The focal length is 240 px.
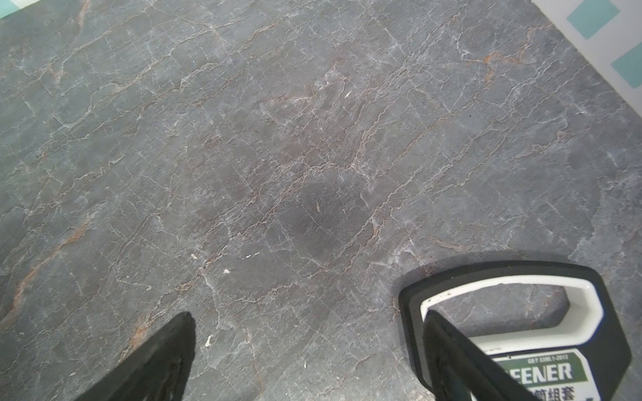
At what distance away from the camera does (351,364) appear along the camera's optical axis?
0.169 metres

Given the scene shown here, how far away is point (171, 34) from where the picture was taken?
0.235m

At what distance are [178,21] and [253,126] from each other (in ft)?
0.487

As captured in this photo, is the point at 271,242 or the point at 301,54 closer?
the point at 271,242

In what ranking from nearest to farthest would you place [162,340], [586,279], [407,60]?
[162,340], [586,279], [407,60]

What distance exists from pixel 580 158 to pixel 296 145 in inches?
8.82

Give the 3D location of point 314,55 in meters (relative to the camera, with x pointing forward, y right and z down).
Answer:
(0.224, -0.006, -0.130)

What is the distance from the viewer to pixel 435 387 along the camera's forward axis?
9.1cm

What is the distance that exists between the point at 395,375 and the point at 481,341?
59 mm

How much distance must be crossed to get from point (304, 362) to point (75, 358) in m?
0.175

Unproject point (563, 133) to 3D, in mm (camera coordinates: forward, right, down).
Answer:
(201, 195, -51)

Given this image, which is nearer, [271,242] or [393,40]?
[271,242]

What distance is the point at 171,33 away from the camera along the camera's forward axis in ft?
0.773

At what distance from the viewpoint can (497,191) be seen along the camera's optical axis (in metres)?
0.192

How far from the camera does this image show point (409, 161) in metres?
0.199

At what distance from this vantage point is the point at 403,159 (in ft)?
0.655

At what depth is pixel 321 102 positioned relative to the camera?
213 millimetres

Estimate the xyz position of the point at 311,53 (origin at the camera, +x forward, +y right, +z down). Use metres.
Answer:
(0.225, -0.009, -0.132)

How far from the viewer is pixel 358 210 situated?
0.629 ft

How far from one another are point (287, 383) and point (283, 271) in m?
0.070

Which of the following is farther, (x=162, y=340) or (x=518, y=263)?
(x=518, y=263)

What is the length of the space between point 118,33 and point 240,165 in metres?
0.205

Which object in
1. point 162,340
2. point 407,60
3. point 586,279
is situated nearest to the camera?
point 162,340
